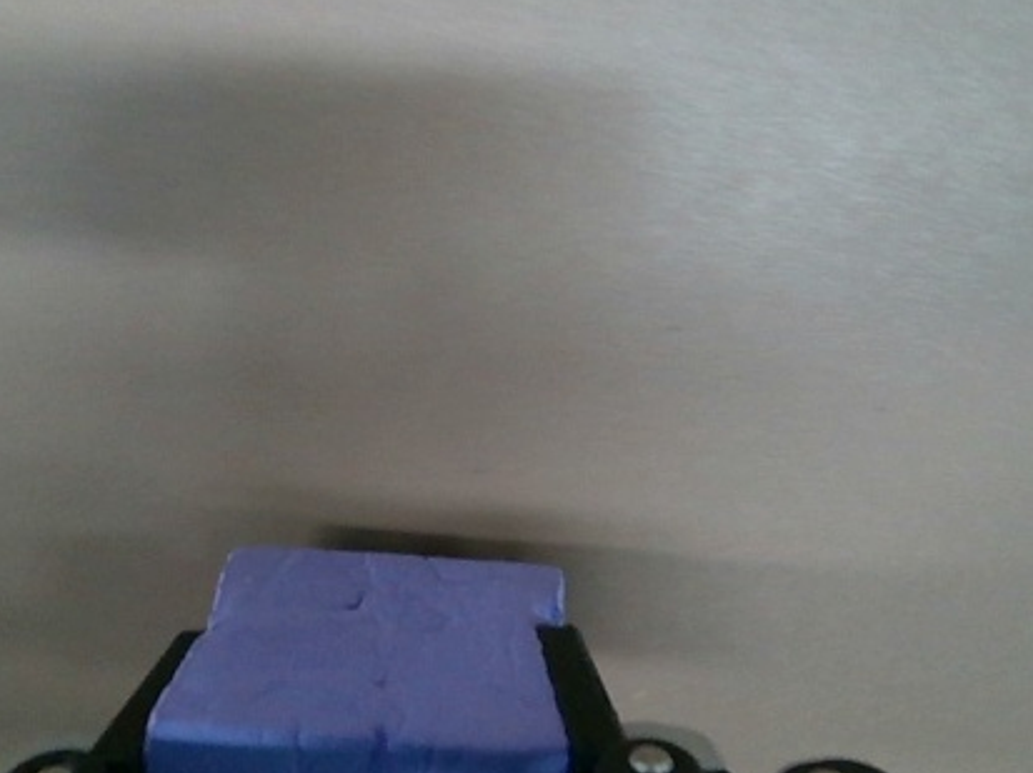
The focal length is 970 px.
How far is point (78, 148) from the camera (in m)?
0.18
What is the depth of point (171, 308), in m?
0.18
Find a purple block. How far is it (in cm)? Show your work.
Location: (356, 741)
Endpoints: (148, 729), (561, 729)
Size in pixels = 561 - 148 = 413 px
Real size: about 5.0 cm
Depth = focal length * real size / size in pixels = 970 * 5.0 / 413 = 11.7 cm
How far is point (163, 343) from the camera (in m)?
0.18
